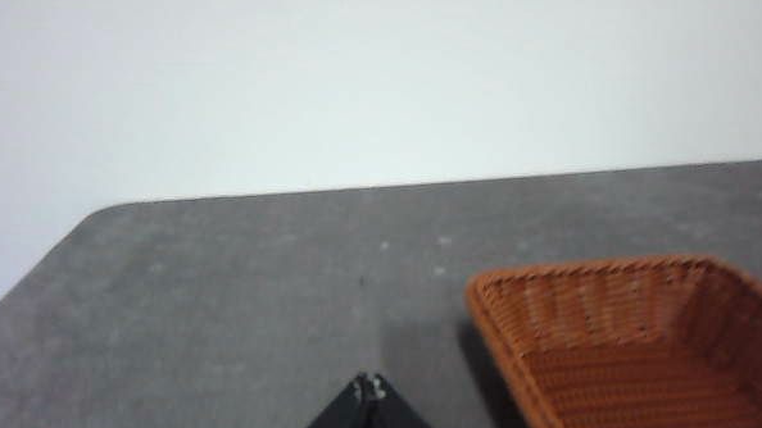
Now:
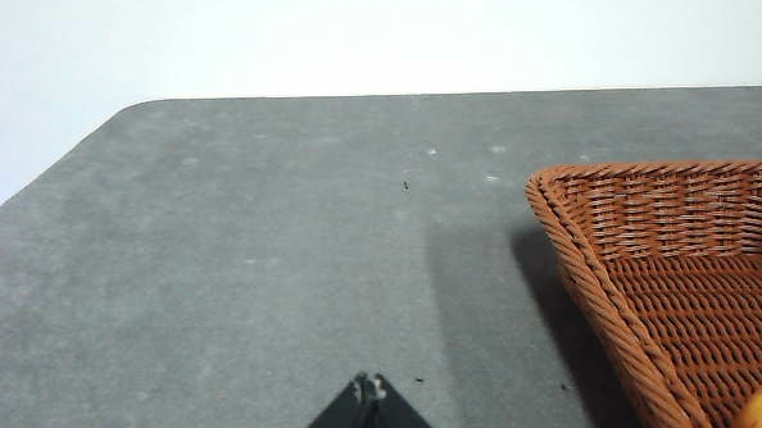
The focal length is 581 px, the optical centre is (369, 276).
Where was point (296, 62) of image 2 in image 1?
[256, 164]
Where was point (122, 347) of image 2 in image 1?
out of view
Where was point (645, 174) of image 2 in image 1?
[568, 275]
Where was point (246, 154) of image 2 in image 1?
[211, 257]
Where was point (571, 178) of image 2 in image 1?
[503, 282]
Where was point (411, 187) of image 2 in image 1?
[366, 283]
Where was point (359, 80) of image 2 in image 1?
[315, 177]
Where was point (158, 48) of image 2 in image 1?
[123, 157]
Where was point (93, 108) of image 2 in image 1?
[60, 214]
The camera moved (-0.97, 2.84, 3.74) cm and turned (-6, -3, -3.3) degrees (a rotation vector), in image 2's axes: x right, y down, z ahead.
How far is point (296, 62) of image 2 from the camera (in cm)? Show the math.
Match in image 1: (256, 164)
Lens distortion: small
With the camera's turn undone = (256, 164) rotated by (6, 3, 3.3) degrees = (293, 95)
Disparity in y = 95 - 62 = 33 px
Pixels from centre = 95 - 276 = -181 px
Depth = (focal length × move down - pixels from centre × move ahead) / disparity = (581 × 2.84 - (-181) × 3.74) / 33 = (1650.04 - (-676.94)) / 33 = 2326.98 / 33 = 70.5 cm
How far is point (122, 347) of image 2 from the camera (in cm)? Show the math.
Match in image 1: out of view, so can't triangulate
Depth ≈ 33.3 cm
